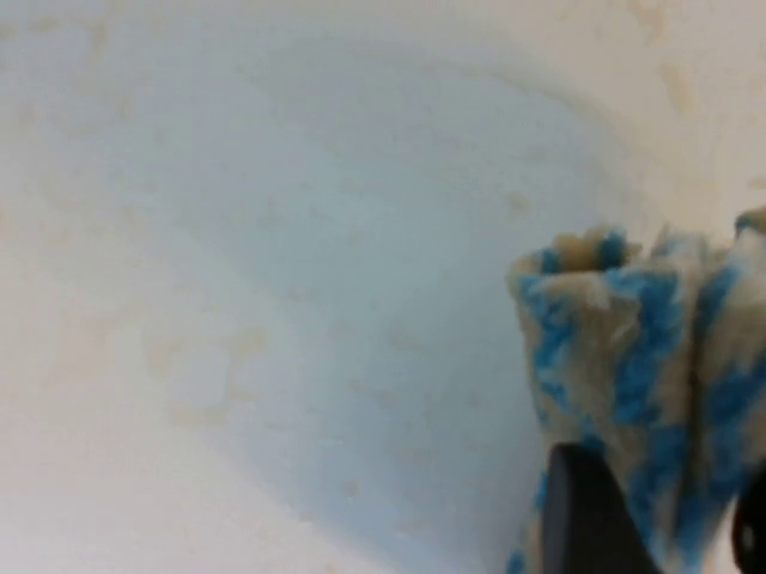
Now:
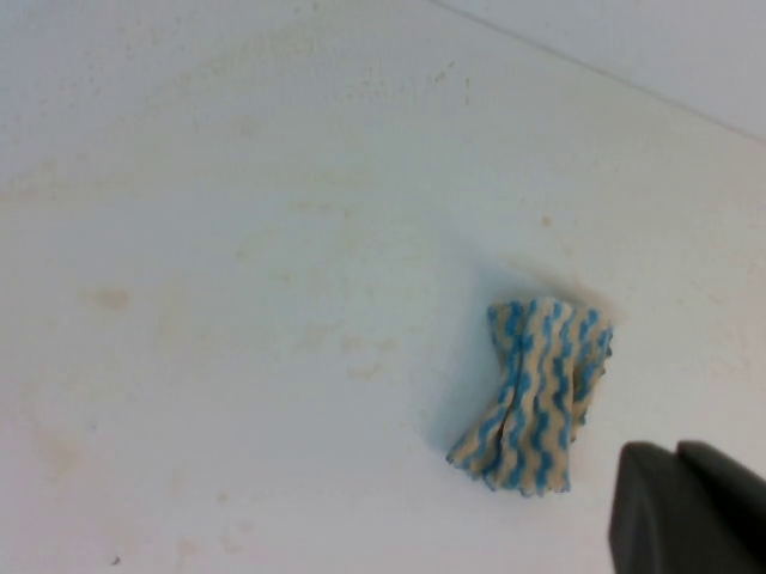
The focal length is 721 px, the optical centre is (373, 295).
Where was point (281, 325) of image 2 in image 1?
[20, 294]
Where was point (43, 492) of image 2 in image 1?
out of view
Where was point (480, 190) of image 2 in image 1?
out of view
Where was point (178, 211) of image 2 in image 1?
out of view
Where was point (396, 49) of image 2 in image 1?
out of view
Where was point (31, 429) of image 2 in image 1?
out of view
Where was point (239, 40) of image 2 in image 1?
out of view
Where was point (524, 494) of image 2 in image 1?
out of view
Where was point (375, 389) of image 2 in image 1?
[249, 396]
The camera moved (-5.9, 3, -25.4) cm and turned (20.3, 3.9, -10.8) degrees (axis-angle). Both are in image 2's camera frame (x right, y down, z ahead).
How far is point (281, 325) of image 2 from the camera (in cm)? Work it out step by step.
Same point in image 1: (20, 294)
Lens distortion: small
Without the rotation = (20, 294) rotated by (-20.3, -3.9, 10.8) degrees = (-81, 484)
Disparity in x = -81 - 281 = -362 px
Pixels from centre = -81 - 373 = -454 px
Depth = (focal length × move right - pixels from centre × move ahead) / disparity = (721 × (-5.9) - (-454) × (-25.4)) / (-362) = (-4253.9 - 11531.6) / (-362) = -15785.5 / (-362) = 43.6 cm
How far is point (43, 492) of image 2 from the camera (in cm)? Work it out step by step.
Same point in image 1: out of view, so can't triangulate
Depth ≈ 40.4 cm
